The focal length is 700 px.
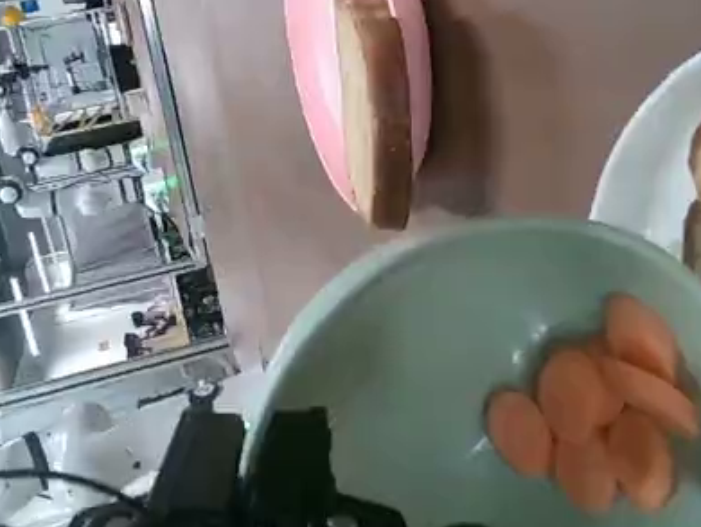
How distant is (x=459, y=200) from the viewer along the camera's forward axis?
36.8 cm

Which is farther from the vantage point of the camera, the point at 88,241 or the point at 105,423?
the point at 88,241

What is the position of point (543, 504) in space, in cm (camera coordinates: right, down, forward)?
(4.9, 6.1, 18.4)

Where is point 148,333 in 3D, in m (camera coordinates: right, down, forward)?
(-2.037, 0.704, 6.908)

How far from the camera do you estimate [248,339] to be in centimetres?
143.9

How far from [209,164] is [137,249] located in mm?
6453

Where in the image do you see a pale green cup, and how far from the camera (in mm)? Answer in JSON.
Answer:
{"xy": [509, 410], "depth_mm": 187}

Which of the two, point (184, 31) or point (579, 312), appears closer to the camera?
point (579, 312)

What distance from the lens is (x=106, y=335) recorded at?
22.717 ft

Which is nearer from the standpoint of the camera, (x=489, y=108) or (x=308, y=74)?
(x=489, y=108)

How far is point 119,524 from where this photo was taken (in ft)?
0.341

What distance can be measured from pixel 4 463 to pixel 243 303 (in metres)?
0.516

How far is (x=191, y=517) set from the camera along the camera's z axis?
0.368ft

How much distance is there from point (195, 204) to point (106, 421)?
1358 mm

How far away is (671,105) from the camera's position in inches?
7.47

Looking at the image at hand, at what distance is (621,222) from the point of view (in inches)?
8.93

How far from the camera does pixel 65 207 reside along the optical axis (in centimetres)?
306.7

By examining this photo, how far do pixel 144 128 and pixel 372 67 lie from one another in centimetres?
373.9
